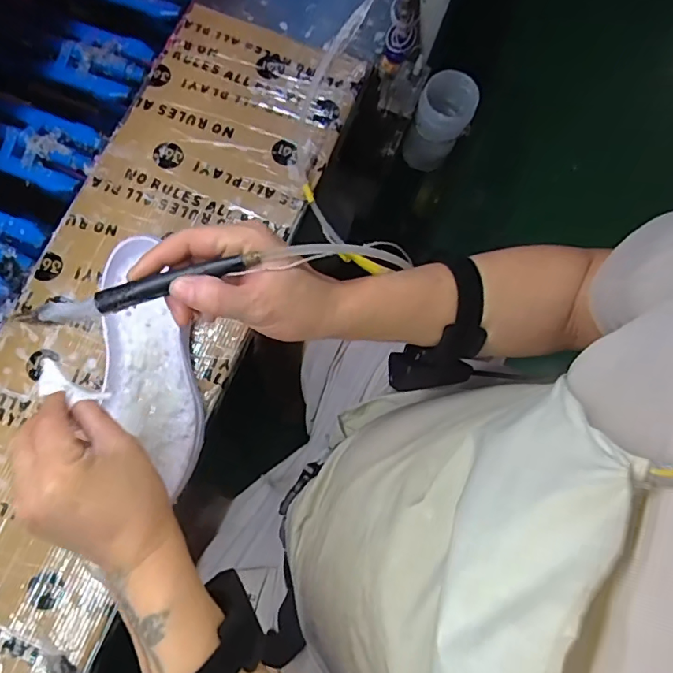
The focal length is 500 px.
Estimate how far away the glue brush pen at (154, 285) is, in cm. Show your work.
Edge pixels: (30, 321), (261, 260)
Physical span parallel to the image plane ≈ 15.5 cm
Apparent span = √((261 − 30)² + (321 − 260)²) = 239 px
Distance from the camera = focal length × physical span ÷ apparent span = 500 × 15.5 ÷ 239 = 32.4 cm
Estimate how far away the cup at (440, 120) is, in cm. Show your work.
Edge pixels: (459, 71), (422, 171)
Physical span parallel to the image plane ≈ 15.2 cm
Apparent span = √((459 − 422)² + (171 − 71)²) = 107 px
Distance from the camera = focal length × physical span ÷ apparent span = 500 × 15.2 ÷ 107 = 71.0 cm
